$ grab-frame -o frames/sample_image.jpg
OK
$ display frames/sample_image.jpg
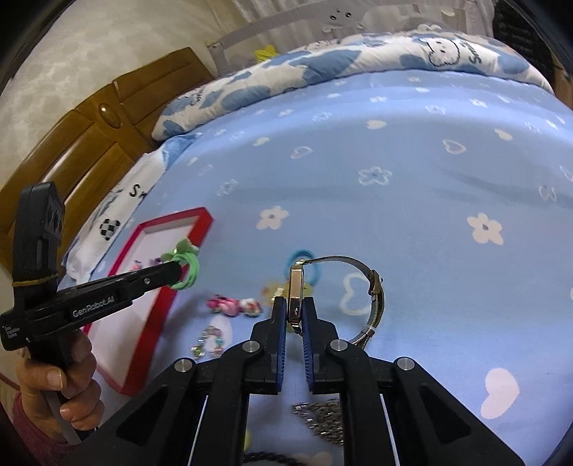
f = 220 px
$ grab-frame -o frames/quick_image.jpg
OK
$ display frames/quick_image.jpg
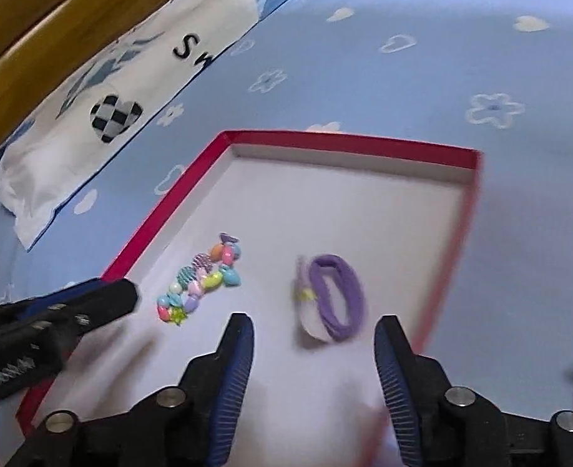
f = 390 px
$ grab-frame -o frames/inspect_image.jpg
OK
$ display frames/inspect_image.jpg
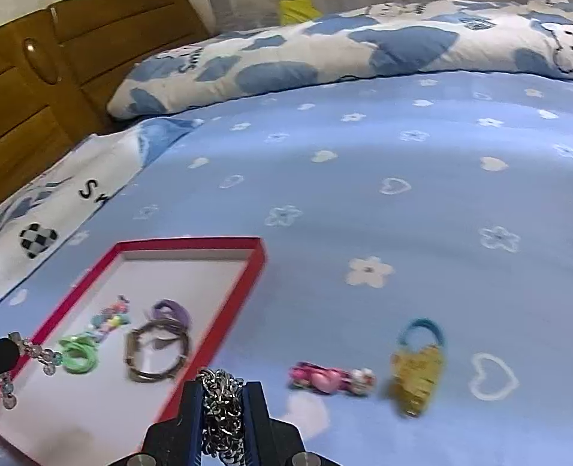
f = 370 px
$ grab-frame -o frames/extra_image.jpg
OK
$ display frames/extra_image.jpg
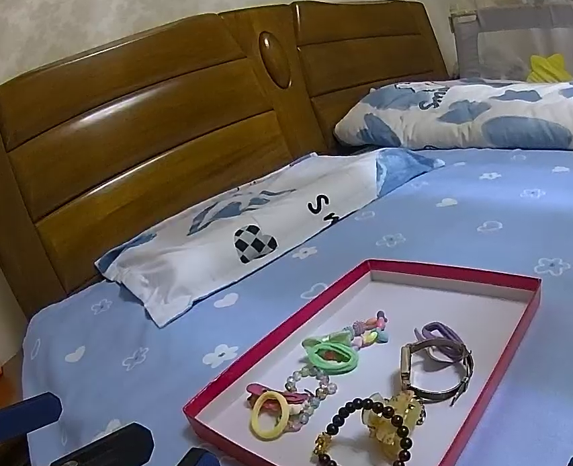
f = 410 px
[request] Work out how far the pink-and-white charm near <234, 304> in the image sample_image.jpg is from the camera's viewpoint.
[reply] 193 mm
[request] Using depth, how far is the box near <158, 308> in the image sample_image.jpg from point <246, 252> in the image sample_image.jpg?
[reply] 130 mm
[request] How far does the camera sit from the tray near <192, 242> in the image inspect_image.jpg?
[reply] 412 mm
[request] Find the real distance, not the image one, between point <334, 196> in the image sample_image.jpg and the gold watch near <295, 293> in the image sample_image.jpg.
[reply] 167 mm
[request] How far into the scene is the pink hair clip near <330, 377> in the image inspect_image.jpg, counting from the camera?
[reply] 233 mm
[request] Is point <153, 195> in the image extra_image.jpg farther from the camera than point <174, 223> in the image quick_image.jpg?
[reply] yes
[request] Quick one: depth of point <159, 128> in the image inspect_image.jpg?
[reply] 825 mm
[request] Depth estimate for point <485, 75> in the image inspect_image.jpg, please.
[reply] 728 mm
